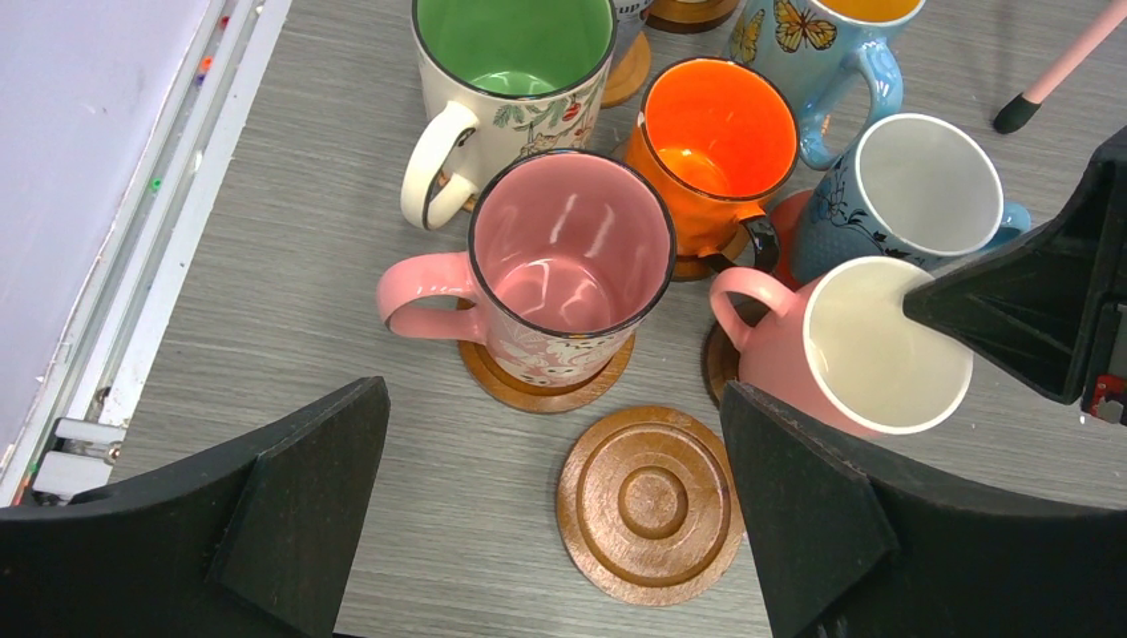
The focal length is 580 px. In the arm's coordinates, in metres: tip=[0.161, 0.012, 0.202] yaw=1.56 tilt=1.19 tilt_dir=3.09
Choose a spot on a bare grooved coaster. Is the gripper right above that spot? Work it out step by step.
Bare grooved coaster: at (647, 508)
Where the gripper would land: (520, 454)
Error right in the picture ≈ 0.072 m
Error up in the picture ≈ -0.030 m
Picture right, in the arm's axes = (cos(yaw), sin(yaw)) = (cos(1.56), sin(1.56)) = (0.011, 1.000)
Picture up, in the arm's axes = (-sin(yaw), cos(yaw)) = (-1.000, 0.011)
Move = error right × picture right + error up × picture up = 0.072 × (0.011, 1.000) + (-0.030) × (-1.000, 0.011) = (0.031, 0.072) m
New position = tip + move = (0.161, 0.012) + (0.031, 0.072) = (0.192, 0.084) m
Length of the move = √(0.031² + 0.072²) = 0.078 m
Lined up (within 0.02 m)? 0.078 ≥ 0.02, so no
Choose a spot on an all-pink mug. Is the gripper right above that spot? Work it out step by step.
All-pink mug: at (561, 271)
Where the gripper would land: (520, 454)
Error right in the picture ≈ 0.020 m
Error up in the picture ≈ 0.103 m
Picture right, in the arm's axes = (cos(yaw), sin(yaw)) = (cos(1.56), sin(1.56)) = (0.011, 1.000)
Picture up, in the arm's axes = (-sin(yaw), cos(yaw)) = (-1.000, 0.011)
Move = error right × picture right + error up × picture up = 0.020 × (0.011, 1.000) + 0.103 × (-1.000, 0.011) = (-0.103, 0.021) m
New position = tip + move = (0.161, 0.012) + (-0.103, 0.021) = (0.058, 0.033) m
Length of the move = √((-0.103)² + 0.021²) = 0.105 m
Lined up (within 0.02 m)? 0.105 ≥ 0.02, so no
